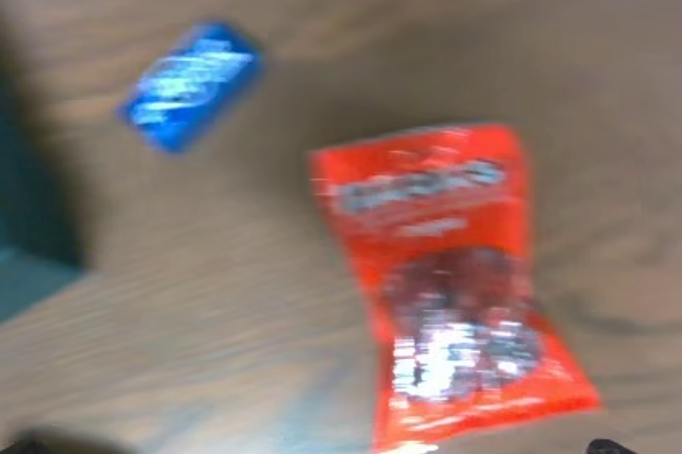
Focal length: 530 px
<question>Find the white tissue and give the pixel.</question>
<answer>No white tissue in this image</answer>
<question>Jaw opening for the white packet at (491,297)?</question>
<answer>Not in frame</answer>
